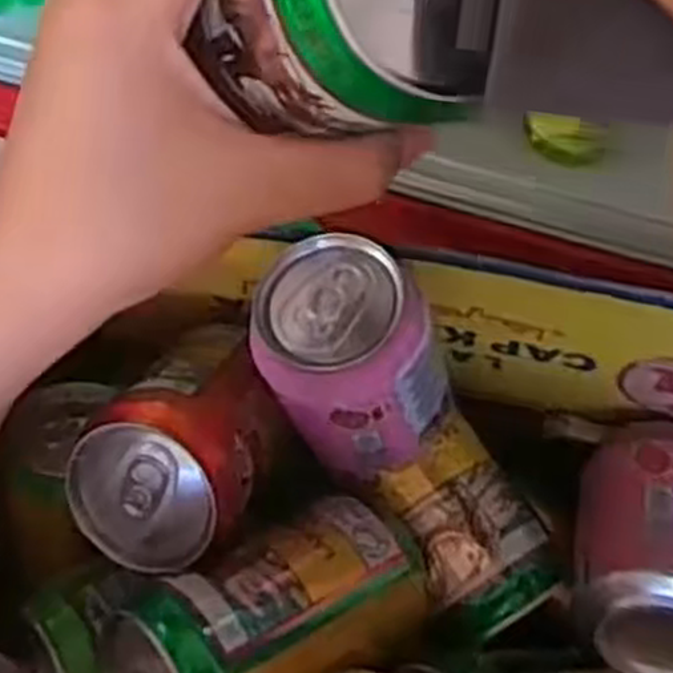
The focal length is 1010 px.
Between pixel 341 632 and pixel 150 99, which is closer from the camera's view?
pixel 150 99

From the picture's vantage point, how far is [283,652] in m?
0.359

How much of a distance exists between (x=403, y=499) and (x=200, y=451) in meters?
0.099

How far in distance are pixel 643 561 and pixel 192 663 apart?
0.583 feet

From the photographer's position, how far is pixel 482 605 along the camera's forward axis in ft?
1.357

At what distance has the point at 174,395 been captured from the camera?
37.2 cm

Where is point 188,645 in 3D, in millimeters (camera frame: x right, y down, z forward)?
(-49, 101, 342)

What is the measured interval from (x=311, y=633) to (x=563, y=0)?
0.245 meters

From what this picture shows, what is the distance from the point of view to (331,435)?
1.233 ft

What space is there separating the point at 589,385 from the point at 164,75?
278 mm

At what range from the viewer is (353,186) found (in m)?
0.244

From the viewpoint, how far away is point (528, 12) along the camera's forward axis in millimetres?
196

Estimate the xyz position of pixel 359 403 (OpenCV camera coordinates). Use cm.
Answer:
(0.8, 2.2, 35.5)

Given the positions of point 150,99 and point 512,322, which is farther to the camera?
point 512,322

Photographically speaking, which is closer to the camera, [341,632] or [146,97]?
[146,97]

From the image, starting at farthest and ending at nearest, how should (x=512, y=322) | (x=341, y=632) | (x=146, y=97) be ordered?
(x=512, y=322) > (x=341, y=632) > (x=146, y=97)

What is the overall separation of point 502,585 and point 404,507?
0.158ft

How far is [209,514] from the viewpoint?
364 mm

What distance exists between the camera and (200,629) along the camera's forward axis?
1.128 feet

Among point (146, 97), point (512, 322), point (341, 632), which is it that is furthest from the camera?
point (512, 322)

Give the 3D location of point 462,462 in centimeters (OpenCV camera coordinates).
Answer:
(5.0, 5.0, 42.4)

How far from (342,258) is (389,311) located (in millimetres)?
25

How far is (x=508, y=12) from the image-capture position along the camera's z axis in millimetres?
195
